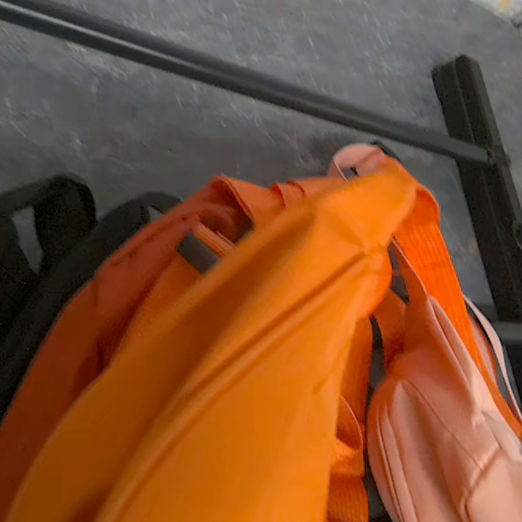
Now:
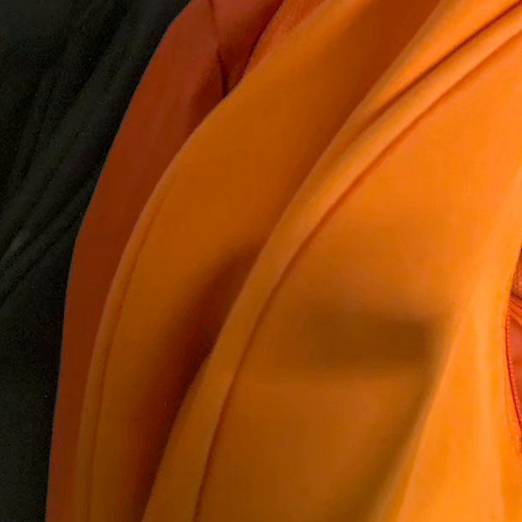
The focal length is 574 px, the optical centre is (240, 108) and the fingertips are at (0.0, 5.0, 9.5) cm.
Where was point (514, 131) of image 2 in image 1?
[282, 404]
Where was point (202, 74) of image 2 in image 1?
[83, 353]
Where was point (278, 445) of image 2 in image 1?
out of view
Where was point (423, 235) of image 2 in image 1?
[218, 487]
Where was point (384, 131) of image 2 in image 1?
[191, 408]
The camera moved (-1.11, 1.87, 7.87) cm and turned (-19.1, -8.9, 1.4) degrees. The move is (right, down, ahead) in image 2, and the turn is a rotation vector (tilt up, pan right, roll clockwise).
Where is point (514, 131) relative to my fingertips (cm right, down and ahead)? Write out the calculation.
Same point in image 1: (282, 404)
Lens distortion: small
Corrected for the turn = (282, 404) rotated by (19.1, 8.9, -1.4) degrees = (369, 192)
Parallax in x = 369 - 514 = -145 px
Pixels from centre = 369 - 240 = 129 px
Depth = (focal length * move right - pixels from centre * move ahead) / parallax = (574 * (-1.11) - 129 * 7.87) / (-145) = (-637.14 - 1015.23) / (-145) = -1652.37 / (-145) = 11.4 cm
Right of the camera = (x - centre x) * depth / focal length = (514 - 240) * 11.4 / 574 = 5.4 cm
Down from the camera = (y - centre y) * depth / focal length = (131 - 108) * 11.4 / 574 = 0.5 cm
Offset = (right, down, depth) - fingertips = (5.4, 0.5, 11.4) - (0.0, 5.0, 9.5) = (5.4, -4.5, 1.9) cm
Is that point where the fingertips would close? no
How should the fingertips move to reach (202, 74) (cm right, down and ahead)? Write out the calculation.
Same point in image 1: (83, 353)
Lens distortion: small, but non-square pixels can throw off triangulation
Depth by eye: about 14.3 cm
Right of the camera = (x - centre x) * depth / focal length = (202 - 240) * 14.3 / 574 = -0.9 cm
Down from the camera = (y - centre y) * depth / focal length = (74 - 108) * 14.3 / 574 = -0.8 cm
Offset = (right, down, depth) - fingertips = (-0.9, -0.8, 14.3) - (0.0, 5.0, 9.5) = (-0.9, -5.8, 4.8) cm
Is that point where the fingertips would close? no
